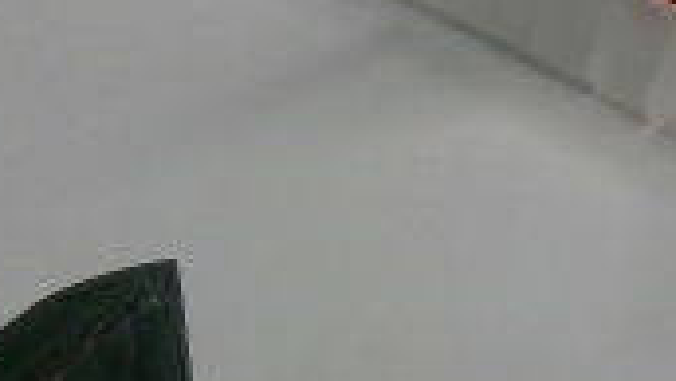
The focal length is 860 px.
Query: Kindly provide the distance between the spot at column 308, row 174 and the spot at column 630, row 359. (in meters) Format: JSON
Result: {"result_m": 0.116}
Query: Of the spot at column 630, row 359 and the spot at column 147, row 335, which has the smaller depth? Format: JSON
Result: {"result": "spot at column 147, row 335"}
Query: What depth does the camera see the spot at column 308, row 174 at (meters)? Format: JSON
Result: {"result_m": 0.279}
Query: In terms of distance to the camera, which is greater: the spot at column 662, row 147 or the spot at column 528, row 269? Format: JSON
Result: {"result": "spot at column 662, row 147"}
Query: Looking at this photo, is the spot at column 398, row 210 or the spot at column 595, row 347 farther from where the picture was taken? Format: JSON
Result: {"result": "spot at column 398, row 210"}
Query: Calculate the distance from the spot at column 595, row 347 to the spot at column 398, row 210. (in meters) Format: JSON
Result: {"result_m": 0.076}
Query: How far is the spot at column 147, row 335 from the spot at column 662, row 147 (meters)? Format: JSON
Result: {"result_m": 0.260}
